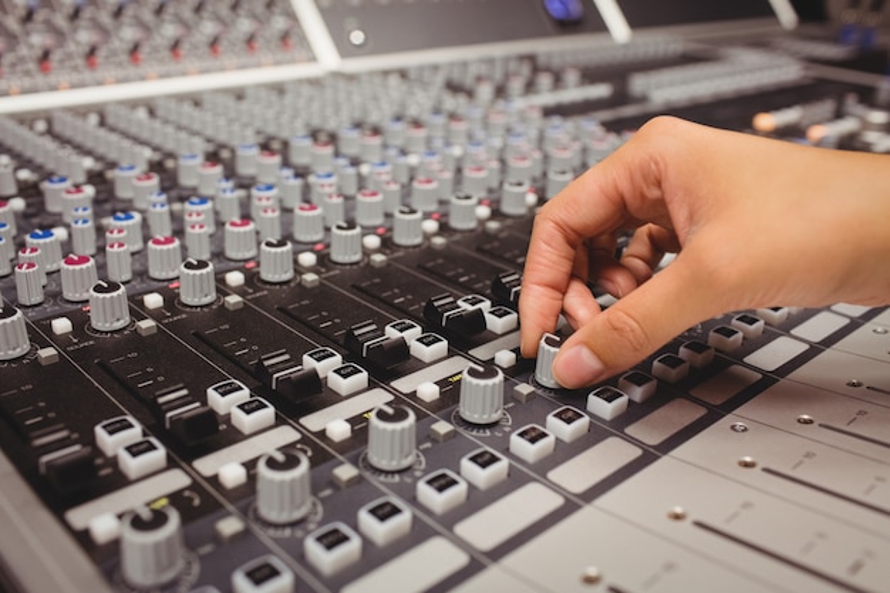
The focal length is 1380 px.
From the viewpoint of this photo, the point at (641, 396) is 38.9 centimeters away.
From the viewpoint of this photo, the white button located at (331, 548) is 31.0 centimeters away.
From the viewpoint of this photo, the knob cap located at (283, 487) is 32.3 centimeters away.
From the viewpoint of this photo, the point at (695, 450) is 36.6 centimeters away.
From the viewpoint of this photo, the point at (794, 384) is 40.7 centimeters away.
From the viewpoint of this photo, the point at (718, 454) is 36.5 centimeters away.
